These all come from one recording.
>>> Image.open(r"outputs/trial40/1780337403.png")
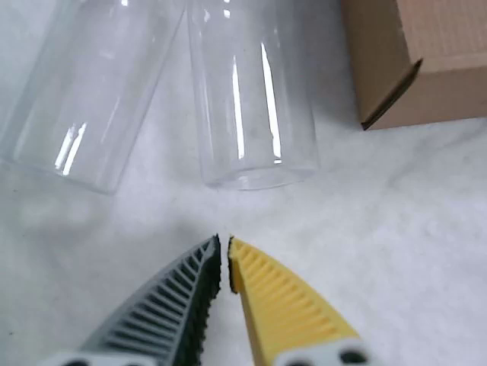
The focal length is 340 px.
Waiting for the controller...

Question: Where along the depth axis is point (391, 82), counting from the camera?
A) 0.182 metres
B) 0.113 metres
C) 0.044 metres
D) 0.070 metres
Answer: B

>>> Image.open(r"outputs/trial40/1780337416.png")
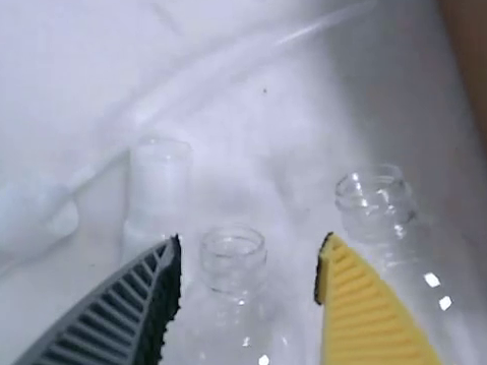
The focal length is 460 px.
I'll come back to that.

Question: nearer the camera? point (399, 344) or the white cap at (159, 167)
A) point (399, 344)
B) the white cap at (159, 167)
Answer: A

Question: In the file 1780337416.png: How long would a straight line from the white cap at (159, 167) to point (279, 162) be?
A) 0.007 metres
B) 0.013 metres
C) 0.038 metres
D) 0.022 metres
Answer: C

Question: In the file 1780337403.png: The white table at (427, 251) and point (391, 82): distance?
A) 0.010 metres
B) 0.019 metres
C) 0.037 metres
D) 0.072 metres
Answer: D

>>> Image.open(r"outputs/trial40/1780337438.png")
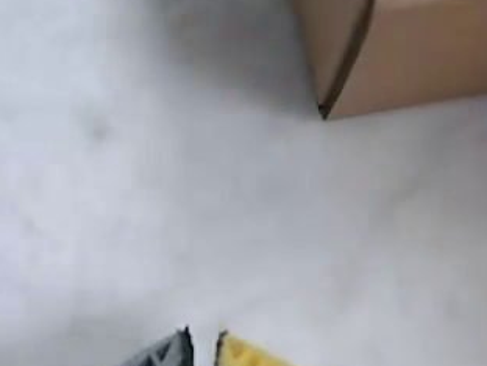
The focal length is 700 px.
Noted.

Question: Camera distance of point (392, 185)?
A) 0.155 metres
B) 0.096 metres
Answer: A

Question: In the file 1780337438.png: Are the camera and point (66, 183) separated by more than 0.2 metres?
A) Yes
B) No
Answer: B

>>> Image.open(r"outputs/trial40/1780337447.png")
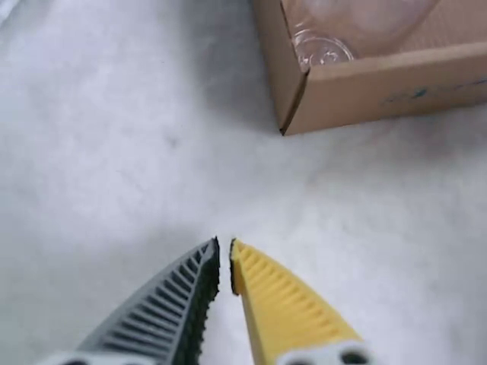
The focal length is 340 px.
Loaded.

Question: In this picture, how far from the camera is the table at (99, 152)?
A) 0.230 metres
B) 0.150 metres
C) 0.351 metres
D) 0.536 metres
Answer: B

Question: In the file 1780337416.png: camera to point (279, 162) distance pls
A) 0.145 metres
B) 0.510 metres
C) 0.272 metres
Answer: A

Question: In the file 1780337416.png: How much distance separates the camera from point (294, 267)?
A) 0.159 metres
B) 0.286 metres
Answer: A

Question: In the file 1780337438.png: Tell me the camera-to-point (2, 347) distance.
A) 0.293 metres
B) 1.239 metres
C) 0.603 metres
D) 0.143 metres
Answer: D

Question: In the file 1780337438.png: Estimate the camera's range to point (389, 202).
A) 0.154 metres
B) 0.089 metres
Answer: A

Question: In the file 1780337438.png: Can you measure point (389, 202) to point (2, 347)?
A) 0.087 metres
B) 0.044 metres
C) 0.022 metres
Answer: A

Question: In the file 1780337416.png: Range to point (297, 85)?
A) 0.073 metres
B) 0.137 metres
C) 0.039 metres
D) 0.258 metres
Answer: B

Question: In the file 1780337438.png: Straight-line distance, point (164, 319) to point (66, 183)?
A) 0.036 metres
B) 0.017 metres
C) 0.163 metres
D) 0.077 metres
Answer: A

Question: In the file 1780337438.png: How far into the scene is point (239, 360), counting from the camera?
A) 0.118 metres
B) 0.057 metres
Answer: A

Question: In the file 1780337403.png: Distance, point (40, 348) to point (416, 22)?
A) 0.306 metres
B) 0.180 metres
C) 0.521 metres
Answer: B

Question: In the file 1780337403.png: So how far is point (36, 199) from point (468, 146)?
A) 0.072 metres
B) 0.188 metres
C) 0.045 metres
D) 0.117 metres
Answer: B

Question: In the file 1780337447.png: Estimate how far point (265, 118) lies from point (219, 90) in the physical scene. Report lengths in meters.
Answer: 0.025 metres

